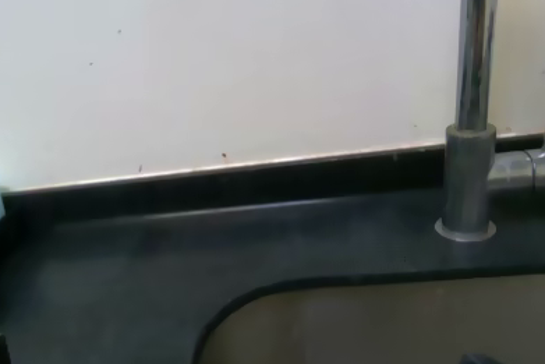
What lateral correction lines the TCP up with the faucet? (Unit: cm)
right: 19.8

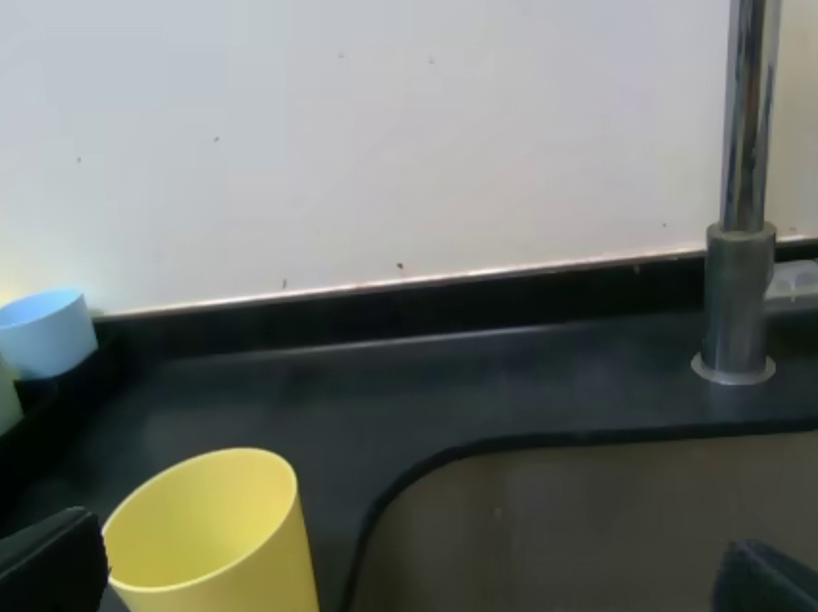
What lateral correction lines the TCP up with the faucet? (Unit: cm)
right: 19.7

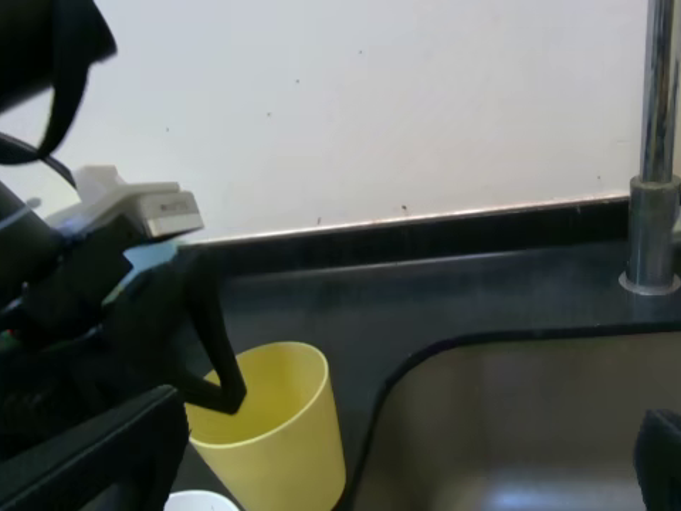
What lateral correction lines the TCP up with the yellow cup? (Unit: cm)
left: 6.7

